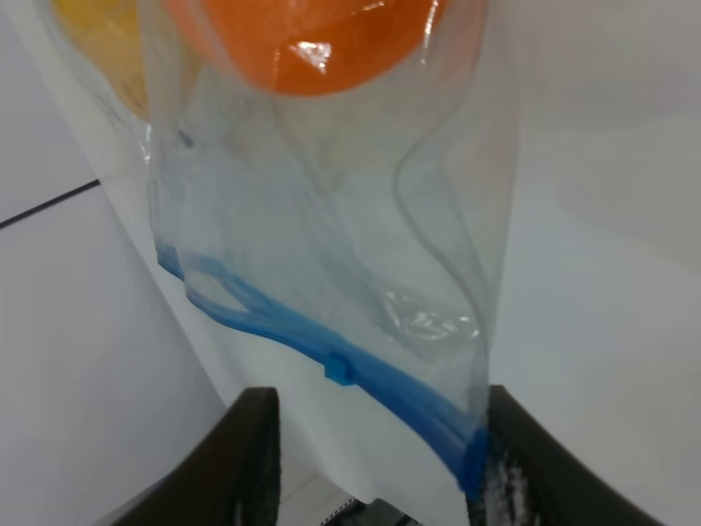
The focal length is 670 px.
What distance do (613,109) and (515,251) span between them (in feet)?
0.19

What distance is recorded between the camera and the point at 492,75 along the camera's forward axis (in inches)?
6.23

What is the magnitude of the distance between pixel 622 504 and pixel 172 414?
0.90 metres

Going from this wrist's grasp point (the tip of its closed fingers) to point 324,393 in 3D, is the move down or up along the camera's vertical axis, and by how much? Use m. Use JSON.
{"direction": "down", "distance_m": 0.060}

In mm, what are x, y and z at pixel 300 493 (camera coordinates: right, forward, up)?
(-119, 1394, -480)

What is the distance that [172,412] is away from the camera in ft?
2.99

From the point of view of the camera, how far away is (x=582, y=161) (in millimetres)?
149

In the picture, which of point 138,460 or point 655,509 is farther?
point 138,460

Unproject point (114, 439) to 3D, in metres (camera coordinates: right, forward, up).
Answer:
(-0.319, 0.877, -0.231)

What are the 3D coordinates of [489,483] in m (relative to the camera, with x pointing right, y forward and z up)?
(0.020, 0.101, -0.033)

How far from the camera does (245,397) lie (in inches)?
4.36

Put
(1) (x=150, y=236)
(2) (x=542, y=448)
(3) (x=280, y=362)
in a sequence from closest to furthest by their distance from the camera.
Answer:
1. (2) (x=542, y=448)
2. (3) (x=280, y=362)
3. (1) (x=150, y=236)

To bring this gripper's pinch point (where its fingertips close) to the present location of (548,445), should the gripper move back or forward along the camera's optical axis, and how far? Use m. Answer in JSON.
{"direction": "back", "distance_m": 0.026}

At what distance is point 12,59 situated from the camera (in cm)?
77.5

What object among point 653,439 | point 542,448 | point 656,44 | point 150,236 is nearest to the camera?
point 542,448

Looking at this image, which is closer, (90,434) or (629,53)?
(629,53)

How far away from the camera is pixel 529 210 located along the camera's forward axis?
173 millimetres

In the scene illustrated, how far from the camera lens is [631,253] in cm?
15.2

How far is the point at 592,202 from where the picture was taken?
0.15 metres

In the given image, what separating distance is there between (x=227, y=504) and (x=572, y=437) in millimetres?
164

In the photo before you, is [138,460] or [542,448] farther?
[138,460]

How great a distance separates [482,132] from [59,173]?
0.76m

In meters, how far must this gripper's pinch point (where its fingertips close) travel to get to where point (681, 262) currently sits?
0.08

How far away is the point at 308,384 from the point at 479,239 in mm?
305

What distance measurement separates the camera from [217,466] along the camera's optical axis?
0.291 feet

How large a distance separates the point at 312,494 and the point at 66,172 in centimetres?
88.0

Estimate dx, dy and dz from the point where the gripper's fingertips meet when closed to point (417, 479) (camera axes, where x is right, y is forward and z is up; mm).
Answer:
(32, 263, -94)
